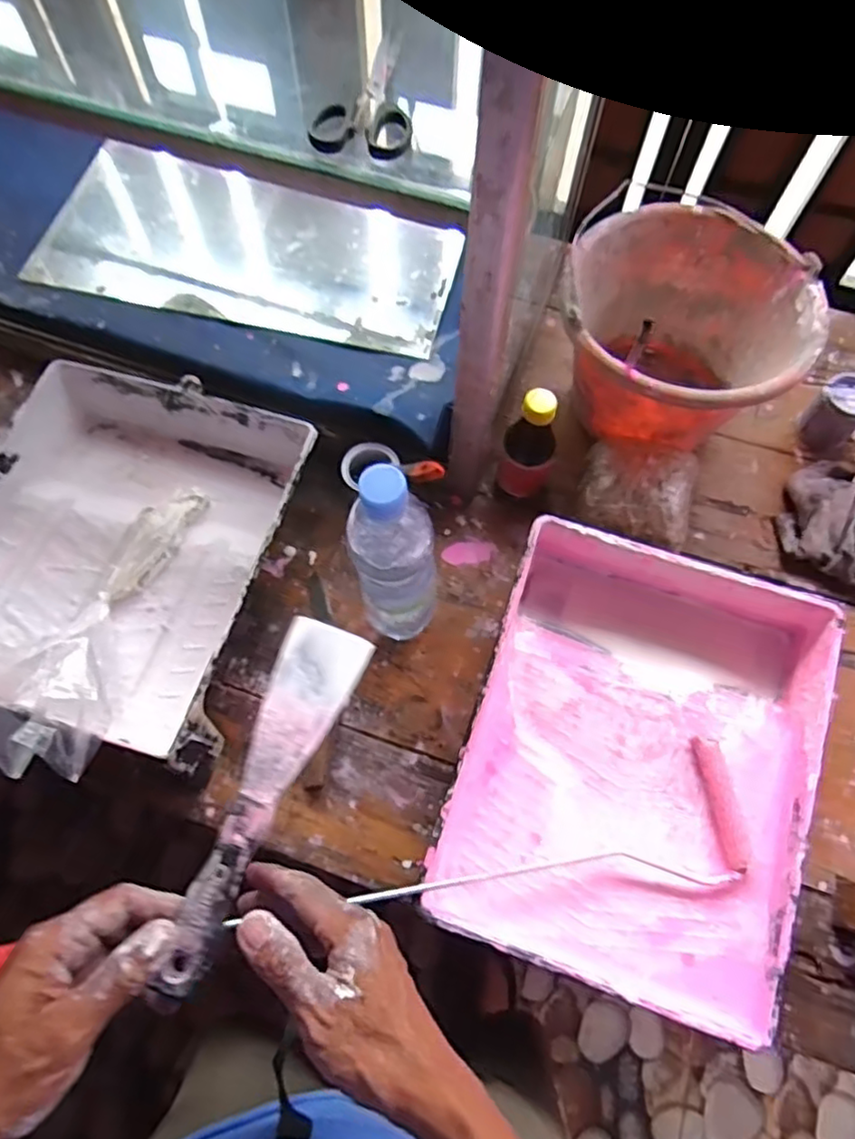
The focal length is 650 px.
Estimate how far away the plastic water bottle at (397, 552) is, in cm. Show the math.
Edges: (368, 467), (417, 636)
Real size across the view: about 14.7 cm
Size in pixels = sqrt((417 - 368)^2 + (636 - 467)^2) = 176 px
Distance from the camera = focal length * real size / size in pixels = 650 * 14.7 / 176 = 54.3 cm
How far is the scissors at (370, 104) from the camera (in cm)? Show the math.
Edges: (400, 42), (312, 147)
Real size across the view: about 9.9 cm
Size in pixels = sqrt((400 - 312)^2 + (147 - 42)^2) = 137 px
Distance from the camera = focal length * real size / size in pixels = 650 * 9.9 / 137 = 47.0 cm
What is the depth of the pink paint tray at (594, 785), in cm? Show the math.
Edges: (716, 567), (586, 985)
Real size across the view: about 38.1 cm
Size in pixels = sqrt((716 - 586)^2 + (985 - 567)^2) = 438 px
Distance from the camera = focal length * real size / size in pixels = 650 * 38.1 / 438 = 56.5 cm
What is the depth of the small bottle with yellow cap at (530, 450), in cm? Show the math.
Edges: (541, 387), (518, 499)
Real size across the view: about 11.4 cm
Size in pixels = sqrt((541 - 518)^2 + (499 - 387)^2) = 114 px
Distance from the camera = focal length * real size / size in pixels = 650 * 11.4 / 114 = 65.0 cm
